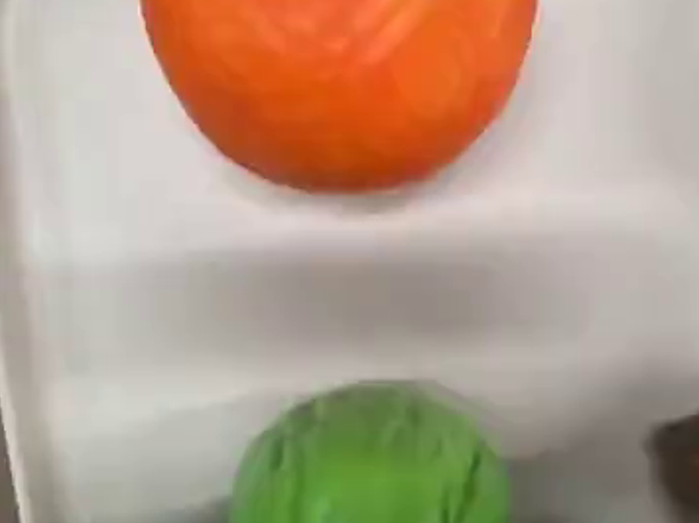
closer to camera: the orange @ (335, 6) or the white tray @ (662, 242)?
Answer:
the orange
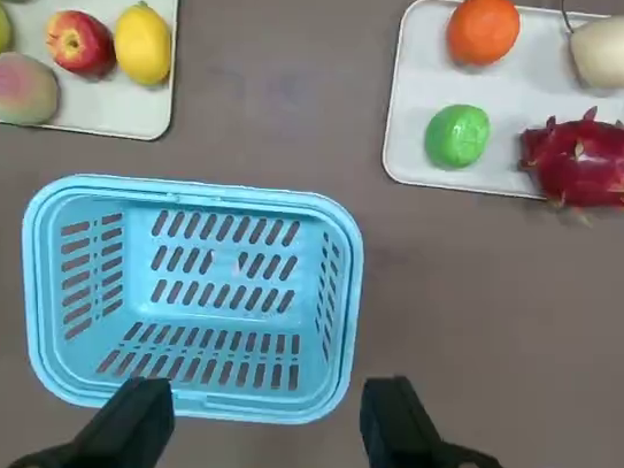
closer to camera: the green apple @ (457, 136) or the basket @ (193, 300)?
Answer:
the green apple
